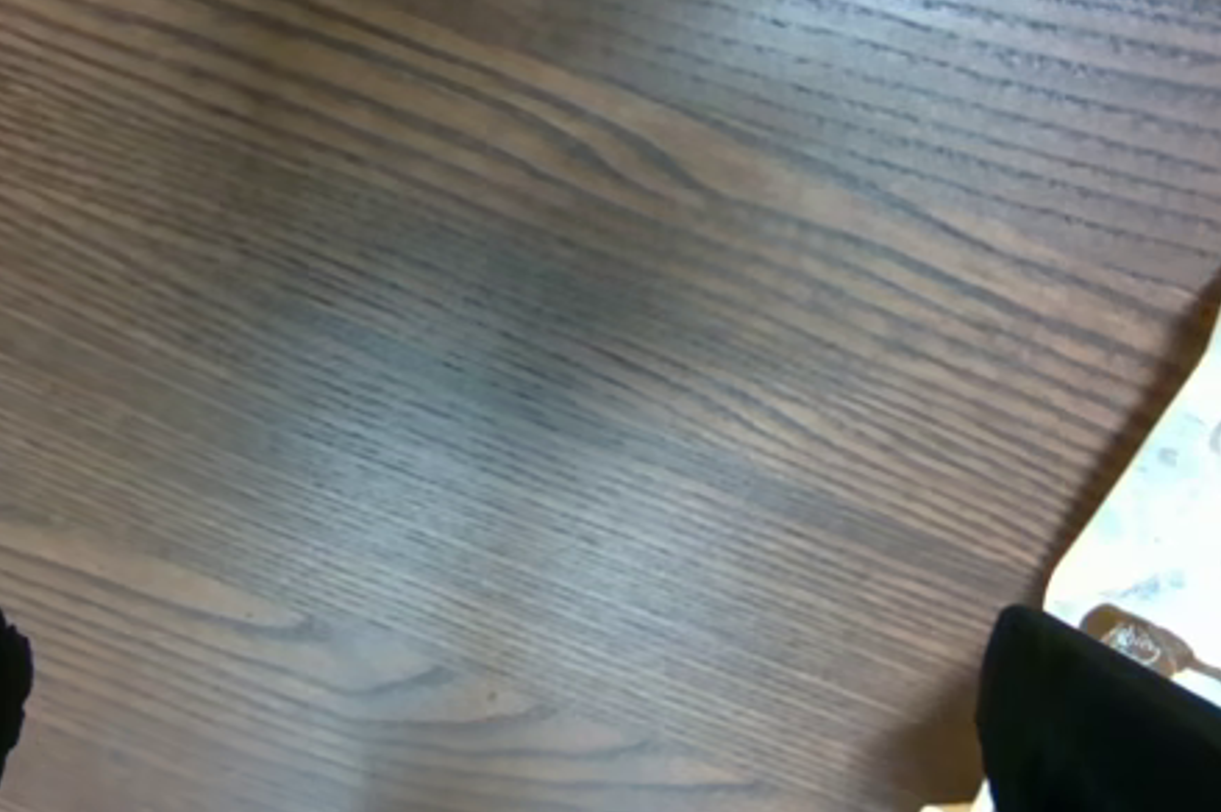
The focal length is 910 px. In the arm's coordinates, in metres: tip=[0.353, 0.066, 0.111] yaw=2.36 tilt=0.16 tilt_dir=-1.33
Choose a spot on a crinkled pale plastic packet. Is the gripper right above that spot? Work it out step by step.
Crinkled pale plastic packet: pixel (1219, 565)
Spot straight below the gripper: (554, 303)
Error right in the picture ≈ 0.146 m
Error up in the picture ≈ -0.048 m
Picture right, in the arm's axes = (cos(yaw), sin(yaw)) = (cos(2.36), sin(2.36)) = (-0.710, 0.704)
Picture up, in the arm's axes = (-sin(yaw), cos(yaw)) = (-0.704, -0.710)
Move = error right × picture right + error up × picture up = 0.146 × (-0.710, 0.704) + (-0.048) × (-0.704, -0.710) = (-0.070, 0.137) m
New position = tip + move = (0.353, 0.066) + (-0.070, 0.137) = (0.283, 0.203) m
Length of the move = √((-0.070)² + 0.137²) = 0.154 m
Lined up (within 0.02 m)? 0.154 ≥ 0.02, so no
